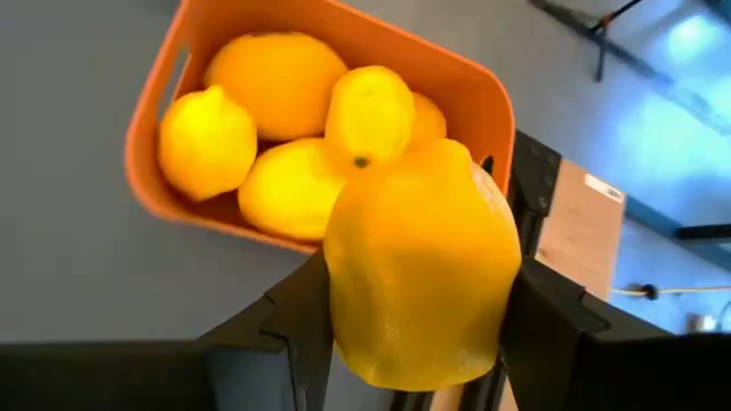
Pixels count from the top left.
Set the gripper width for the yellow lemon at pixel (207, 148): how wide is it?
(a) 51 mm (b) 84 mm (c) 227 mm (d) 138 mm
(a)
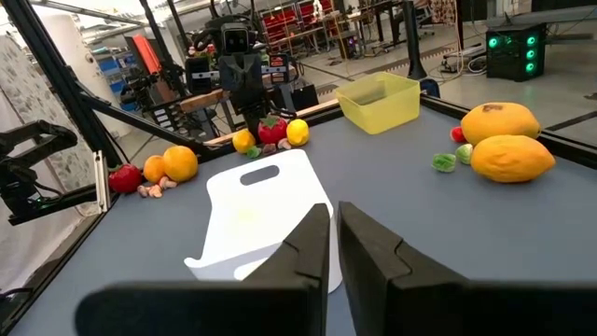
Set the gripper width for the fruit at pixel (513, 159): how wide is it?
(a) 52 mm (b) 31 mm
(a)
